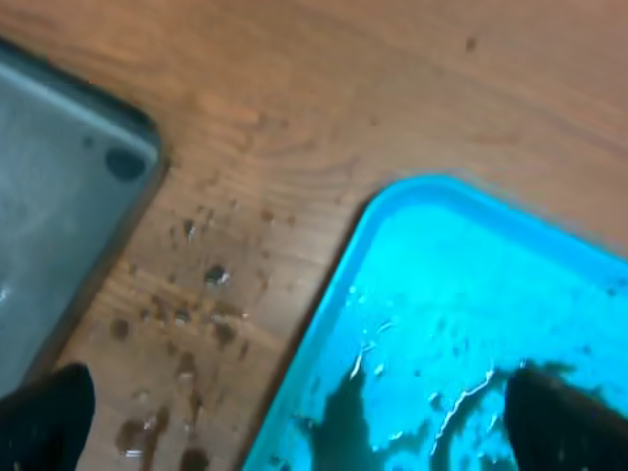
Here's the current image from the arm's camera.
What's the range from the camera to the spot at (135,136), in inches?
10.2 in from the camera.
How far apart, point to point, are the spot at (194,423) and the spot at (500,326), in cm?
My estimate is 19.3 cm.
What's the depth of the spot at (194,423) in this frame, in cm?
Looks like 24.2 cm.
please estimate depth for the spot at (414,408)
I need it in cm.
Roughly 25.2 cm from the viewpoint.
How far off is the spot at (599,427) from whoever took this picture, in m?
Close to 0.068 m.
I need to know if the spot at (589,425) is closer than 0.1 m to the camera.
yes
